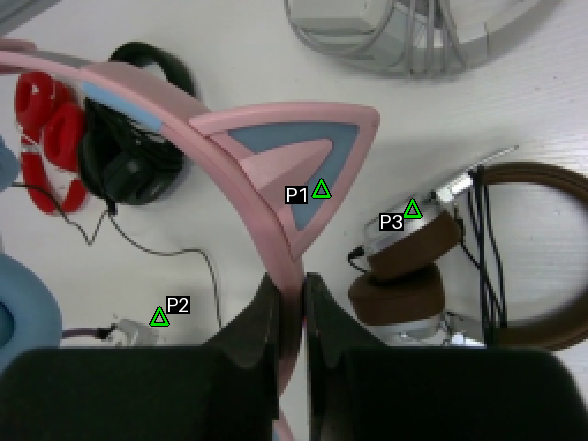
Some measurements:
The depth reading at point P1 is 11.1 cm.
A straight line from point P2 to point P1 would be 46.2 cm long.
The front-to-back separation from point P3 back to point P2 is 24.0 cm.
